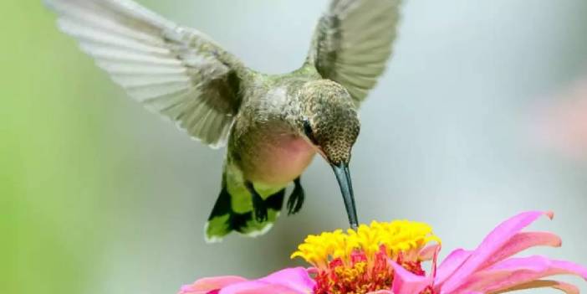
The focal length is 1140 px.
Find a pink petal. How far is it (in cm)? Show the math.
Location: (523, 245)
Endpoints: (481, 266), (555, 234)
Size in pixels = √((555 − 481)² + (266 − 234)²) = 81 px
Physical size ≈ 1.6 cm
Depth = focal length × physical size / size in pixels = 1140 × 1.6 / 81 = 22.5 cm
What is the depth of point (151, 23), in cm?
29.5
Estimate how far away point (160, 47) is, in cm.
30.3
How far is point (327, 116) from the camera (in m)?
0.254
